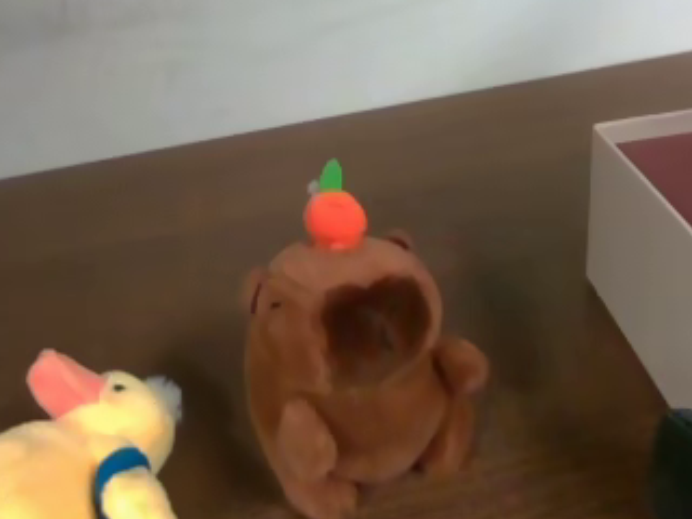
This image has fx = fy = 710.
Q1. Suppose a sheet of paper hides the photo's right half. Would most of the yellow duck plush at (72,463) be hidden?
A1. No

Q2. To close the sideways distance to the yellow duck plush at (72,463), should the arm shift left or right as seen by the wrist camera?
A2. Left

